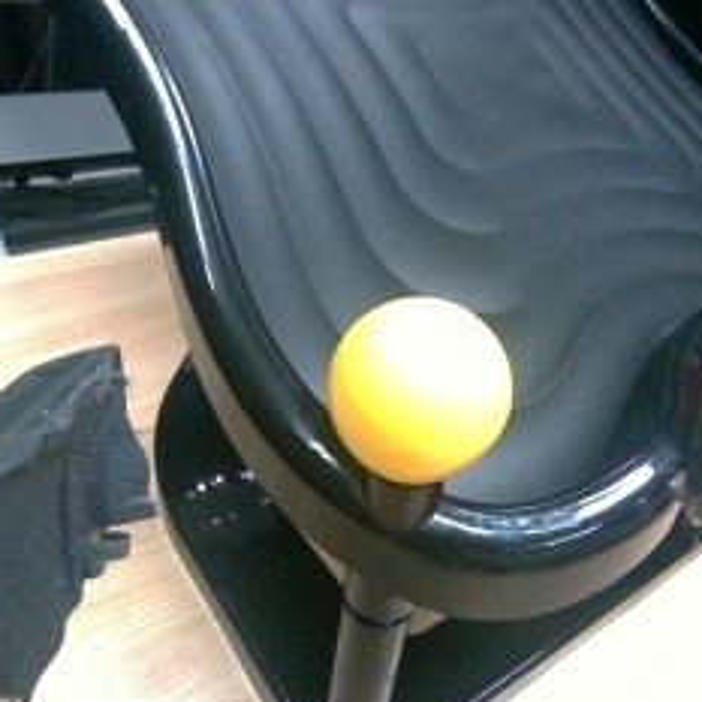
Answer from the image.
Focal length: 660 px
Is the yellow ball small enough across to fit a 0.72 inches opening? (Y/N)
N
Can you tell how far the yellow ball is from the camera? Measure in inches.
The yellow ball has a depth from the camera of 4.1 inches.
